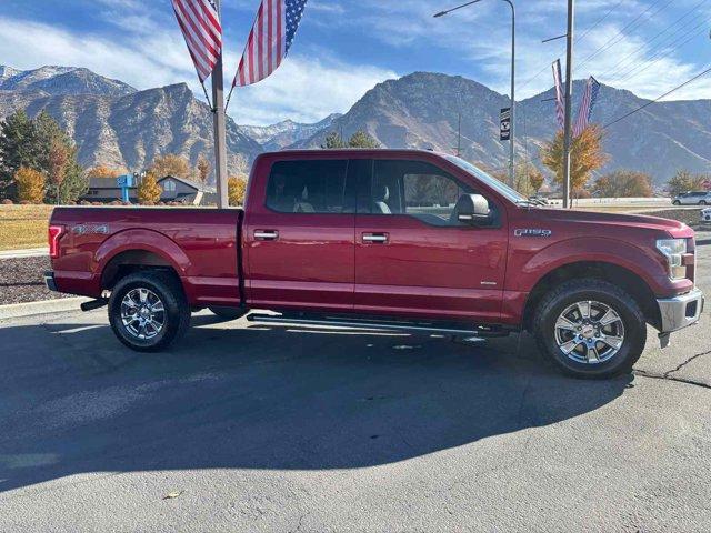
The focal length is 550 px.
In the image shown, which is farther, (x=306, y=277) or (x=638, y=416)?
(x=306, y=277)

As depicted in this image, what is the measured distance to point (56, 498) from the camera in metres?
3.07

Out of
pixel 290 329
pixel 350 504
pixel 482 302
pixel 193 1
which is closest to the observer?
pixel 350 504

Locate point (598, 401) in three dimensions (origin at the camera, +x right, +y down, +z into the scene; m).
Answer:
(1.93, 1.08, 4.38)

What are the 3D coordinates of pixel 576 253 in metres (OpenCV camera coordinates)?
(1.90, -0.11, 4.73)

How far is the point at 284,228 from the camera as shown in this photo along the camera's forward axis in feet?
17.7

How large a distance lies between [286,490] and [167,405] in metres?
1.67

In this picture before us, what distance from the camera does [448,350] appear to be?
5.84 metres

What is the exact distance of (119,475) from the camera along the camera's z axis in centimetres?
331

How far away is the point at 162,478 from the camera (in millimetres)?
3273

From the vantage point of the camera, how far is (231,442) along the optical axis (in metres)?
3.72

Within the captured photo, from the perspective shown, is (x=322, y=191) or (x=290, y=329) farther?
(x=290, y=329)

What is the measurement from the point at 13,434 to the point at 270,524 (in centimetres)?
224

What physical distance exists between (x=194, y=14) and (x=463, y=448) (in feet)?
28.7

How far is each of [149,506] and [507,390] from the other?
116 inches

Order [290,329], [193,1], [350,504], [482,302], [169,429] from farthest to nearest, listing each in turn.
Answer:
[193,1]
[290,329]
[482,302]
[169,429]
[350,504]

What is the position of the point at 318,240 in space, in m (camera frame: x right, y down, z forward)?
(-0.36, -0.25, 5.29)

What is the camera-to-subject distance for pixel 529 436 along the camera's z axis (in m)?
3.78

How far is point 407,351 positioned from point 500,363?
0.97 meters

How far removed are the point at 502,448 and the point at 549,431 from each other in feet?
1.48

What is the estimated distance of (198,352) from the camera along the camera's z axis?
19.2 feet

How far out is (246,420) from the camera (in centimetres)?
407

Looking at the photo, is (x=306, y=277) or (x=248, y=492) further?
(x=306, y=277)
